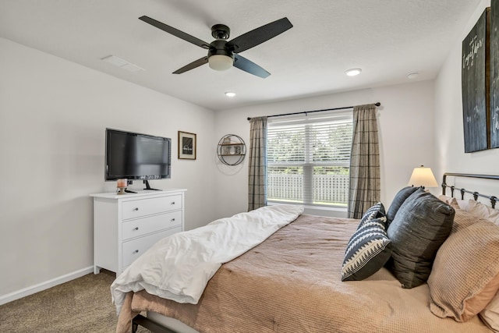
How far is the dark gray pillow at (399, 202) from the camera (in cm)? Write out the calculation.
Edges: (418, 187), (387, 224)
Real size ≈ 37.9 cm
Size in the image = √((418 − 387)² + (224 − 187)²) = 48 px
Focal length ≈ 240 px
Depth = focal length × real size ÷ size in the image = 240 × 37.9 ÷ 48 = 189.5 cm
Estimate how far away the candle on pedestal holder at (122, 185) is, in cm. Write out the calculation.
Edges: (122, 178), (121, 194)
Real size ≈ 19.0 cm
Size in the image = √((122 − 121)² + (194 − 178)²) = 16 px
Depth = focal length × real size ÷ size in the image = 240 × 19.0 ÷ 16 = 285.0 cm
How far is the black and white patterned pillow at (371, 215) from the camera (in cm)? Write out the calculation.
Edges: (357, 227), (386, 214)
Real size ≈ 25.6 cm
Size in the image = √((386 − 357)² + (227 − 214)²) = 32 px
Depth = focal length × real size ÷ size in the image = 240 × 25.6 ÷ 32 = 192.0 cm
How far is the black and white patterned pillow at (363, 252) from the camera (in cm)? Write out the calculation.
Edges: (366, 221), (366, 278)
Real size ≈ 29.6 cm
Size in the image = 278 − 221 = 57 px
Depth = focal length × real size ÷ size in the image = 240 × 29.6 ÷ 57 = 124.6 cm
